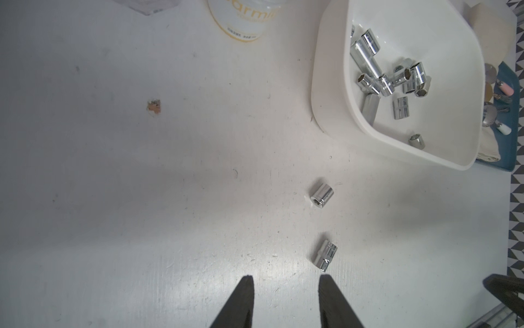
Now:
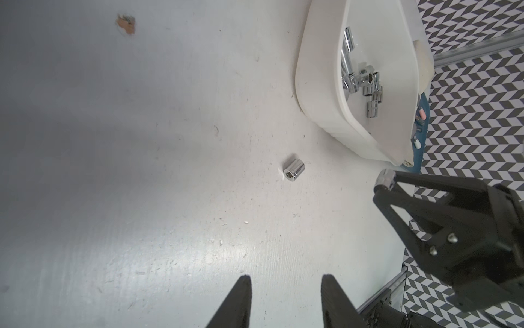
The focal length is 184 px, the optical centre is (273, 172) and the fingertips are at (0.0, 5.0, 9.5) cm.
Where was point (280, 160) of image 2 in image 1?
[306, 187]
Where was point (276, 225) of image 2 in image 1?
[309, 255]
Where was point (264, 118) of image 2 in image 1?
[282, 149]
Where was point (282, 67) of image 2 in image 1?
[295, 95]
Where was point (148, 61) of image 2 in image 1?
[172, 130]
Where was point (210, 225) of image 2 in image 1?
[239, 261]
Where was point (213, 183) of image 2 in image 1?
[237, 222]
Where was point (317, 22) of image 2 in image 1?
[323, 42]
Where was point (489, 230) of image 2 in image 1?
out of view
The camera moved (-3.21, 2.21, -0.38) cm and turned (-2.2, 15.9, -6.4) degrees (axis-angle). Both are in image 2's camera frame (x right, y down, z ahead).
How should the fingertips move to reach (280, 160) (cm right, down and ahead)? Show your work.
Match in image 1: (306, 187)
Lens distortion: small
Without the rotation = (306, 187) rotated by (2.2, -15.9, 6.4) degrees = (253, 180)
Parallax in x = 253 - 280 = -27 px
Pixels from centre = 253 - 273 = -20 px
Depth = (focal length · move right - pixels from centre · move ahead) / parallax = (184 · (-3.21) - (-20) · (-0.38)) / (-27) = (-590.64 - 7.6) / (-27) = -598.24 / (-27) = 22.2 cm
Right of the camera ≈ 0.9 cm
Down from the camera ≈ -1.3 cm
Offset = (right, down, depth) - fingertips = (0.9, -1.3, 22.2) - (0.0, 5.0, 9.5) = (0.9, -6.3, 12.7) cm
Between the fingers? no
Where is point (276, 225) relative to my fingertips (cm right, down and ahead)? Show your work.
Match in image 1: (309, 255)
Lens distortion: small
Without the rotation = (309, 255) rotated by (2.2, -15.9, 6.4) degrees = (249, 247)
Parallax in x = 249 - 276 = -27 px
Pixels from centre = 249 - 273 = -24 px
Depth = (focal length · move right - pixels from centre · move ahead) / parallax = (184 · (-3.21) - (-24) · (-0.38)) / (-27) = (-590.64 - 9.12) / (-27) = -599.76 / (-27) = 22.2 cm
Right of the camera ≈ 0.3 cm
Down from the camera ≈ 6.0 cm
Offset = (right, down, depth) - fingertips = (0.3, 6.0, 22.2) - (0.0, 5.0, 9.5) = (0.3, 1.0, 12.7) cm
Between the fingers? no
